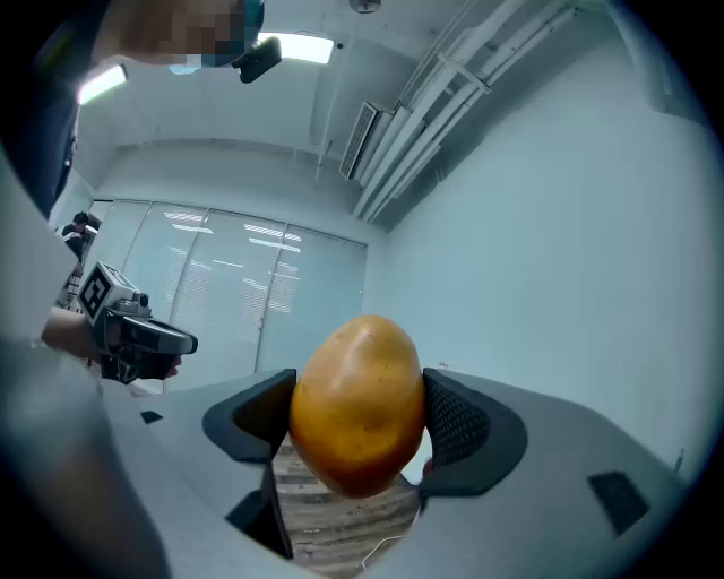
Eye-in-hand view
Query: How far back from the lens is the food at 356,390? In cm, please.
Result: ~5.4 cm
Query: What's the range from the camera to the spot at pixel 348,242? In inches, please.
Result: ~94.4 in
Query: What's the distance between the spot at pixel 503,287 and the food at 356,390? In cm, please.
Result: ~115.5 cm
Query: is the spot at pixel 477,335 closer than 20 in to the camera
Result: no
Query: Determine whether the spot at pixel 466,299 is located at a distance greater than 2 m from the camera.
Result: no
